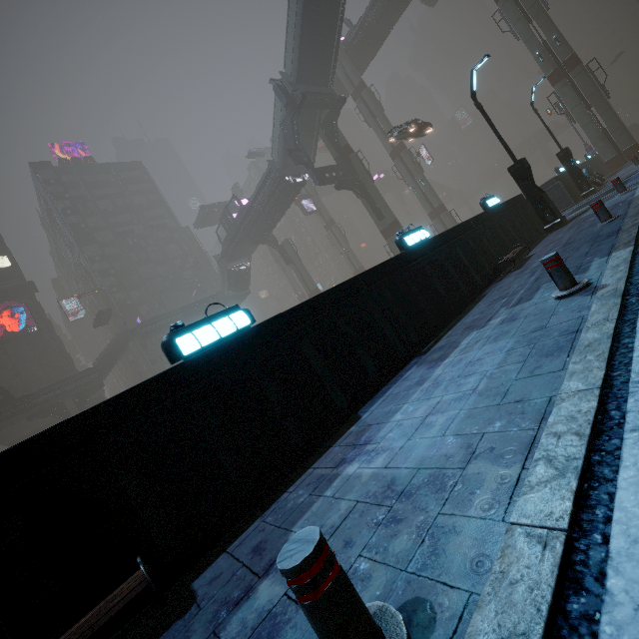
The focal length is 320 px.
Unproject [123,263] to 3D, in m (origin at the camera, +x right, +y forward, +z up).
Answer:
(-34.08, 55.50, 9.80)

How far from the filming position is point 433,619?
1445 mm

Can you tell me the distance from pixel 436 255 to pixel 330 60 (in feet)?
95.6

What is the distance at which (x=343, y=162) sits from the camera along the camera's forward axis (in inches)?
1250

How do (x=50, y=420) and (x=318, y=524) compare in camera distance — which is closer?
(x=318, y=524)

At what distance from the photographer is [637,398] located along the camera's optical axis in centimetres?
201

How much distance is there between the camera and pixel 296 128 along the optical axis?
27812mm

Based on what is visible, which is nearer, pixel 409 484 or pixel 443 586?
pixel 443 586

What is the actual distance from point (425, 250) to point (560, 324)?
486cm

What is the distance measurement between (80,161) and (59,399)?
46.4m

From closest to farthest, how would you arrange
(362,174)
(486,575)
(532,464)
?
(486,575) < (532,464) < (362,174)

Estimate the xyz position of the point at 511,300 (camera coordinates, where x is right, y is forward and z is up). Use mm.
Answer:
(3678, 6113, 373)

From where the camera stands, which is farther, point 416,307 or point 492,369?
point 416,307

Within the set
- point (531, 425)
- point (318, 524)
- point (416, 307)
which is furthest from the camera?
point (416, 307)

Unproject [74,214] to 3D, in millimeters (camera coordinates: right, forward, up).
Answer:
(-40397, 52656, 17360)

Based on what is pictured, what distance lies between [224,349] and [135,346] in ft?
180

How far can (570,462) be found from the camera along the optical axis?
1.78 meters

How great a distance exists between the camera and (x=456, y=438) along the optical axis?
2.72 meters

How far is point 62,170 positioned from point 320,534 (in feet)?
247

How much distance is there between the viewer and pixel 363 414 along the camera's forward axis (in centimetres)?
479

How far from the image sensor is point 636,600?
1.13 metres

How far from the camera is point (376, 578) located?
184cm

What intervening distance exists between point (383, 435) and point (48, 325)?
56.8 m
